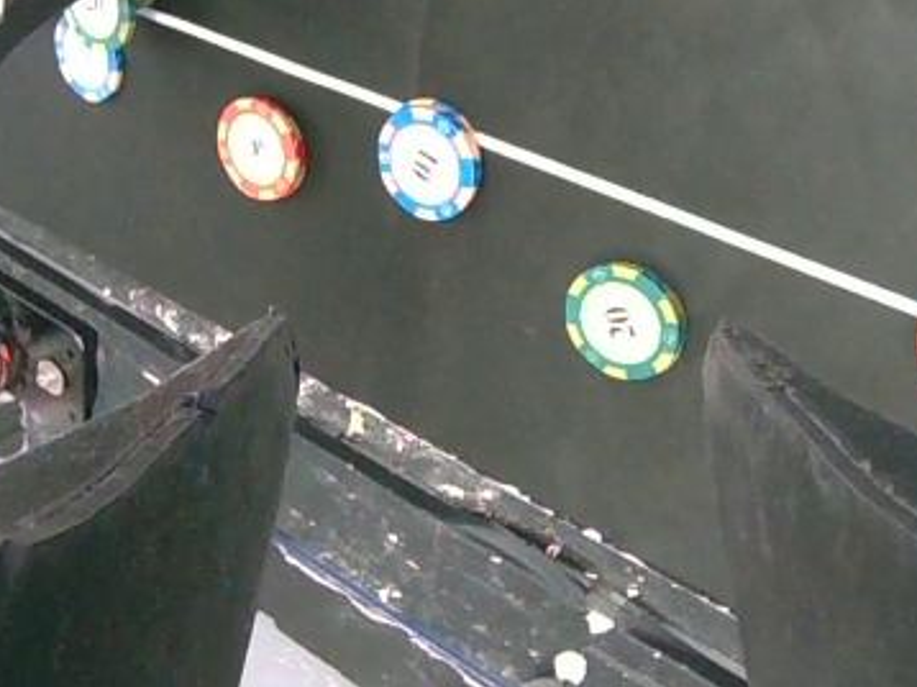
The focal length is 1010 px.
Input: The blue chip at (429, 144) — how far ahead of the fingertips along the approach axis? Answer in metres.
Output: About 0.156 m
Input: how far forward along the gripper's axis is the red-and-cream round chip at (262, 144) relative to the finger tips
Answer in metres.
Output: About 0.184 m
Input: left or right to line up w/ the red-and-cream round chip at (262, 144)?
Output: Left
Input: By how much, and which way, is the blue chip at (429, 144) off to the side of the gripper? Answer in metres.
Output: 0.025 m to the left
